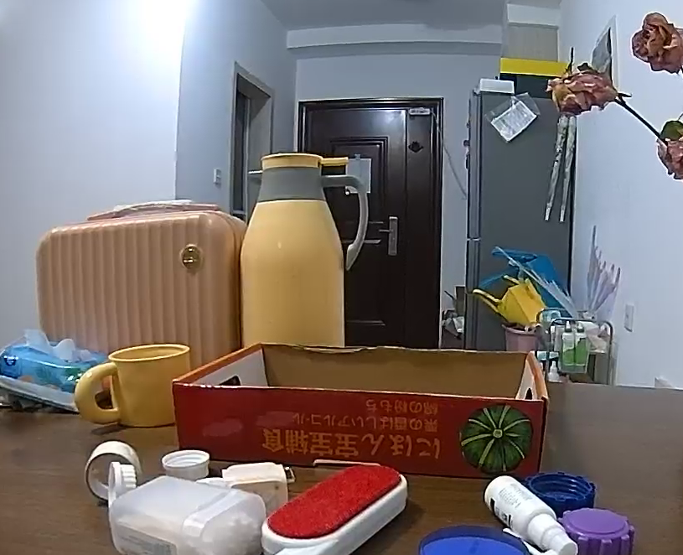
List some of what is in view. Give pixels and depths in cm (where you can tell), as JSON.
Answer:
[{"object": "open red cardboard box", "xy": [360, 431], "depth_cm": 49.8}, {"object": "dark door", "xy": [380, 215]}, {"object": "red lint brush", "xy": [317, 545], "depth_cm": 32.7}]

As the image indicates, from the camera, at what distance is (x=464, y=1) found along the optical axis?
4.077m

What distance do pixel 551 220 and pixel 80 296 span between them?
278.4 centimetres

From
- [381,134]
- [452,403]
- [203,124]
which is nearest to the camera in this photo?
[452,403]

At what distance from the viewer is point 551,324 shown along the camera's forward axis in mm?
2370

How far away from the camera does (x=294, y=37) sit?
4840mm

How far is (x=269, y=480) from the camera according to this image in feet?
1.280

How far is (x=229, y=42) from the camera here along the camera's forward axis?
12.067 ft

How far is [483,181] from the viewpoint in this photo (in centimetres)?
323.4

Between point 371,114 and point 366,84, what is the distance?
264mm

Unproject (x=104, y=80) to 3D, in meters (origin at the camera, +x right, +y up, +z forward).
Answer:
(-1.259, 1.110, 3.081)

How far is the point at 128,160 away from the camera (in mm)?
3070

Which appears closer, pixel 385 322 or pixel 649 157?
pixel 649 157

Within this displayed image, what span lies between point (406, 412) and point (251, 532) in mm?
182

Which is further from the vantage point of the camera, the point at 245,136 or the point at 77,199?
the point at 245,136

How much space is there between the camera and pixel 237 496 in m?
0.357

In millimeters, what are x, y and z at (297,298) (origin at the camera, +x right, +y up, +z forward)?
(-56, -26, 790)

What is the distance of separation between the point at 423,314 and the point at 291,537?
15.346ft
